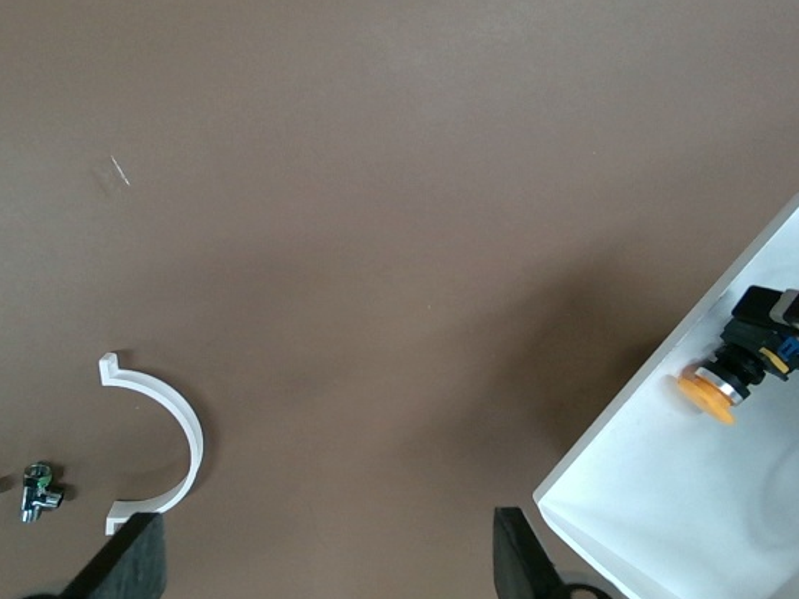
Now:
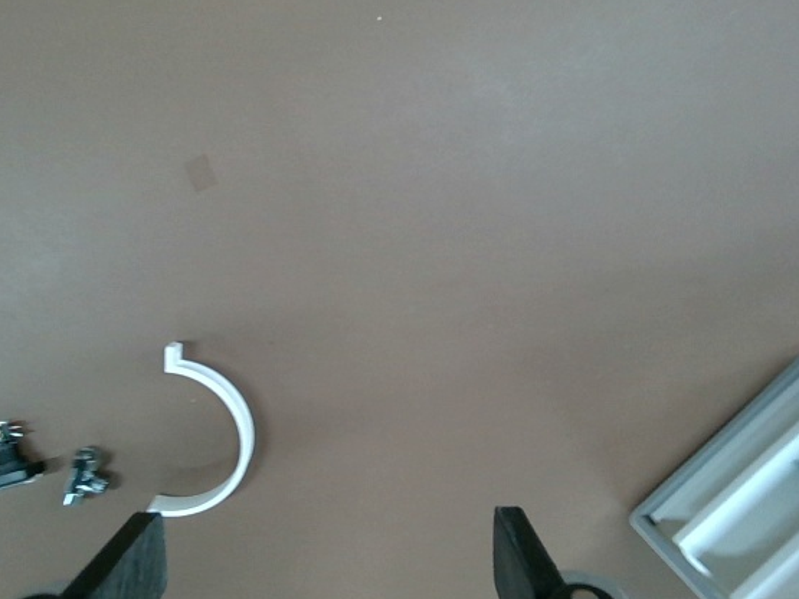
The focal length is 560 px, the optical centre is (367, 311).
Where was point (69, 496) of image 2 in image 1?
[25, 512]
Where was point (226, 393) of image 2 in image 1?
[168, 400]
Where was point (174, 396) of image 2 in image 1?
[116, 406]
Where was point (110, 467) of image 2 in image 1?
[62, 480]
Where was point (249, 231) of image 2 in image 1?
[169, 233]
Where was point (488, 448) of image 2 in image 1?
[438, 425]
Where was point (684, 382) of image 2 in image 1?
[628, 343]
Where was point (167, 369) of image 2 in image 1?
[104, 382]
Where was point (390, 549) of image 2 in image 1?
[352, 529]
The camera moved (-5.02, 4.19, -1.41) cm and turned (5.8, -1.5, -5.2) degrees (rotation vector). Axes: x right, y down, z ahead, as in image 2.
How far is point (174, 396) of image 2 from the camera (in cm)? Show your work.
Match in image 1: (116, 406)
Lens distortion: small
With the camera's turn undone = (116, 406) rotated by (-5.8, 1.5, 5.2) degrees = (118, 441)
Disparity in x = 118 - 174 = -56 px
Pixels from centre = 118 - 367 = -249 px
Depth = (focal length * move right - pixels from centre * move ahead) / disparity = (560 * (-5.02) - (-249) * (-1.41)) / (-56) = (-2811.2 - 351.09) / (-56) = -3162.29 / (-56) = 56.5 cm
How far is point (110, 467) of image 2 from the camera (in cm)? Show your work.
Match in image 1: (62, 480)
Lens distortion: small
With the camera's turn undone = (62, 480) rotated by (-5.8, 1.5, 5.2) degrees = (54, 512)
Disparity in x = 54 - 110 = -56 px
Pixels from centre = 54 - 367 = -313 px
Depth = (focal length * move right - pixels from centre * move ahead) / disparity = (560 * (-5.02) - (-313) * (-1.41)) / (-56) = (-2811.2 - 441.33) / (-56) = -3252.53 / (-56) = 58.1 cm
